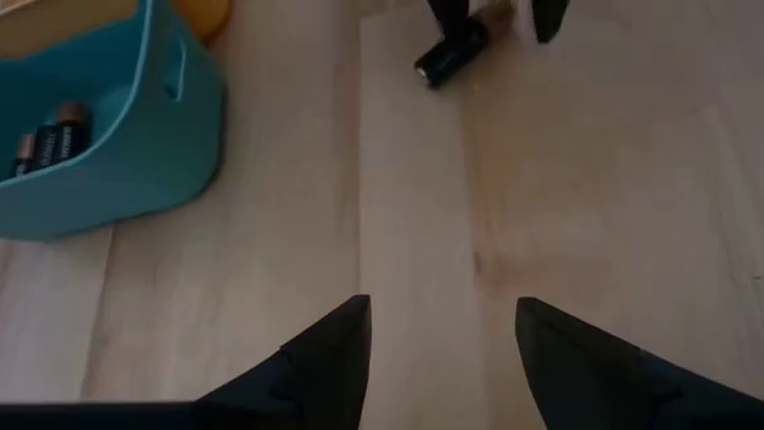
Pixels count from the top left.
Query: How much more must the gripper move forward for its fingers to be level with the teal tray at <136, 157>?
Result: About 7.4 centimetres
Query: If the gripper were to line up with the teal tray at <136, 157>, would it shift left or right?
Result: Left
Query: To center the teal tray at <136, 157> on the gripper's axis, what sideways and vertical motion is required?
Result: Left: 11.8 centimetres, up: 2.9 centimetres
